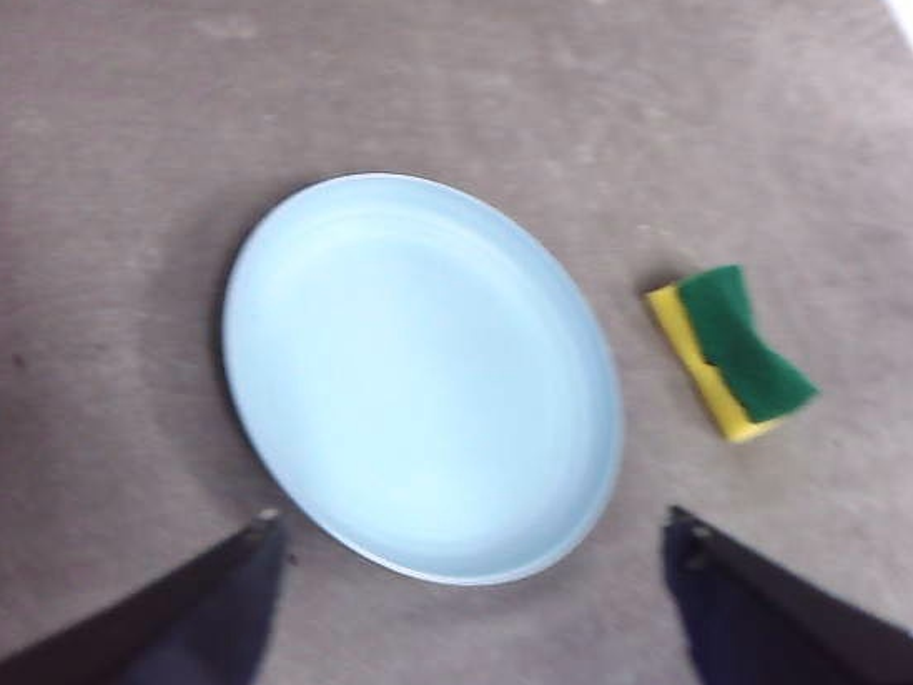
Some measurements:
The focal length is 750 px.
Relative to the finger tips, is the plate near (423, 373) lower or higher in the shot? Higher
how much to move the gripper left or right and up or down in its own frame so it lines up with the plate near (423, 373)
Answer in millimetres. Left: 28 millimetres, down: 56 millimetres
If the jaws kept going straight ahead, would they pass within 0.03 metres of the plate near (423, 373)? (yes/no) No
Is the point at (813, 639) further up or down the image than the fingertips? Down
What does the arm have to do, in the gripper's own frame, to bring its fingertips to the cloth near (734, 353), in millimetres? Right: 153 millimetres, down: 72 millimetres, forward: 327 millimetres
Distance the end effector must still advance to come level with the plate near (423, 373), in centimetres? Approximately 24.7 centimetres
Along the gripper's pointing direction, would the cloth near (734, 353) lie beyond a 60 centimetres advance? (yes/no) No
